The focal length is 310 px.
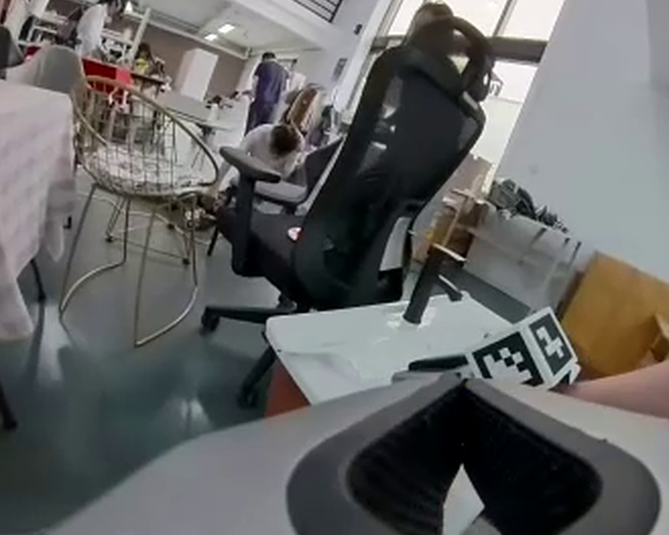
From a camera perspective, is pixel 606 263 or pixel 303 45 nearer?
pixel 606 263

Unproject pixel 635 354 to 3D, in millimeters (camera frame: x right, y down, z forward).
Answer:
(2356, 846, 1681)

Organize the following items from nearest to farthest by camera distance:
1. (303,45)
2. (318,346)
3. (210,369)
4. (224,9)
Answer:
(318,346) → (210,369) → (224,9) → (303,45)

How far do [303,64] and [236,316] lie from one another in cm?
689.5

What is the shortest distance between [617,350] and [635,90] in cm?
245.9

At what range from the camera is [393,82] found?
55.6 cm

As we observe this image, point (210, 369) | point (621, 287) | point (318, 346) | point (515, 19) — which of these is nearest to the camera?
point (318, 346)

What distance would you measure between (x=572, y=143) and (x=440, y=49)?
2.580 m

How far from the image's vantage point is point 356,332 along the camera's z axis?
0.588 m

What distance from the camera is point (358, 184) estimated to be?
73.6 cm

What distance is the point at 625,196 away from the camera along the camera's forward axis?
1766 millimetres

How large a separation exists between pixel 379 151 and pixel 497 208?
184.1 centimetres

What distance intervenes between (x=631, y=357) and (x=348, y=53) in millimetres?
6246

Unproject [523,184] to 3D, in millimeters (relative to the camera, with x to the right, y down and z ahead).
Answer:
(1857, -842, 2591)

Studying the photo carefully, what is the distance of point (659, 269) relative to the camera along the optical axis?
1.566 m

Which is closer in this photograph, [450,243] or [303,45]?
[450,243]

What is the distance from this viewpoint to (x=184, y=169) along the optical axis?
1.144 meters

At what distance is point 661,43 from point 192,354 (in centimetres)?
328.8

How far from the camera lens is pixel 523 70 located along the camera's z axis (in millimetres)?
2700

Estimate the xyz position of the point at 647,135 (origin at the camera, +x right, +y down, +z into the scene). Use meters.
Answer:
(2.579, -1.133, 1.525)

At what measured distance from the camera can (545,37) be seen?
7.960 feet

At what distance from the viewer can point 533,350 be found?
0.707 feet
